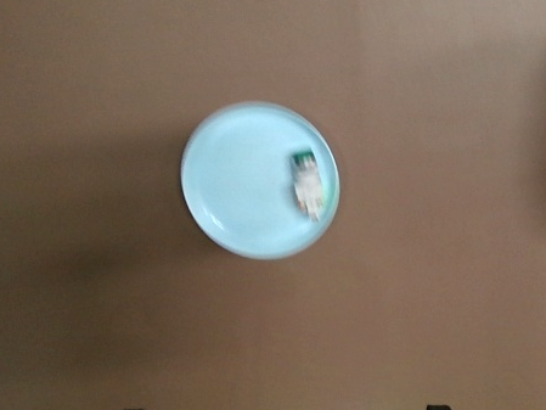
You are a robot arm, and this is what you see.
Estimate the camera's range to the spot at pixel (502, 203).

~0.550 m.

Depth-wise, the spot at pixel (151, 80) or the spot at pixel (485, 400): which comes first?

The spot at pixel (151, 80).

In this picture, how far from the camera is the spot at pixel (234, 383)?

~0.680 m.

